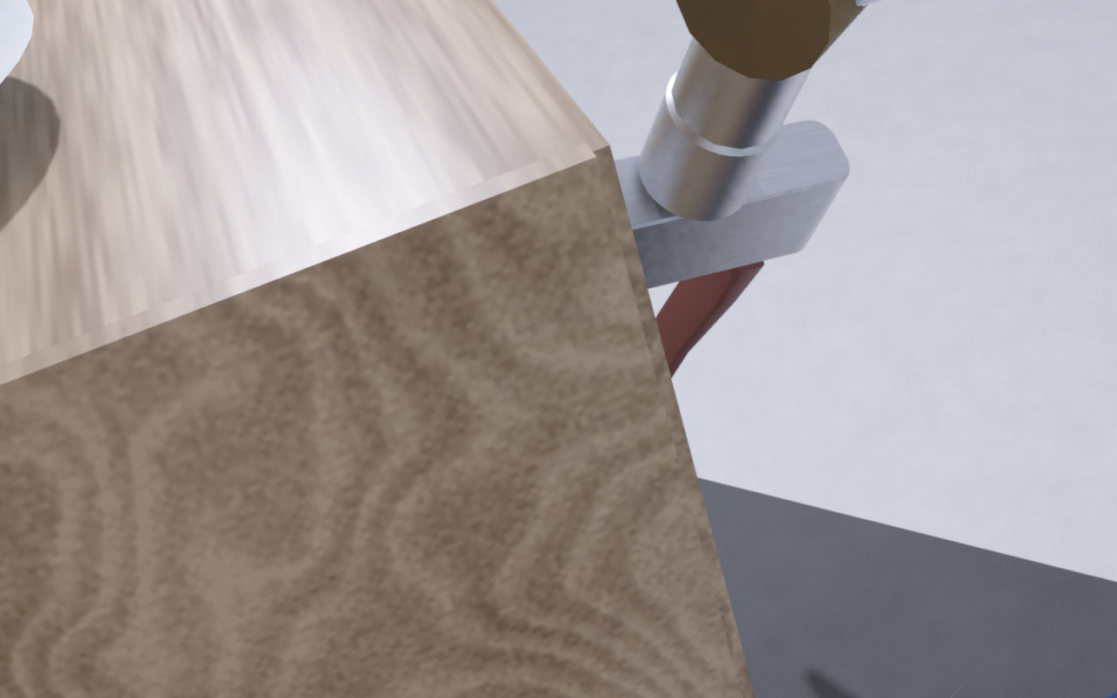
The spot at pixel (668, 348) appears at a camera distance of 71.0 centimeters.
For the spot at pixel (386, 269) versus the spot at pixel (763, 278), the deeper object is the spot at pixel (763, 278).
The spot at pixel (243, 236) is at a depth of 29.1 centimeters.
Measured in 3D, the distance from the spot at pixel (668, 348) to the spot at pixel (243, 236) is 43.3 centimeters.
The real-world distance between the spot at pixel (680, 389) and the spot at pixel (763, 278) is approximately 25.7 centimeters.
In this image, the depth of the spot at pixel (680, 389) is roughly 214.7 centimeters.
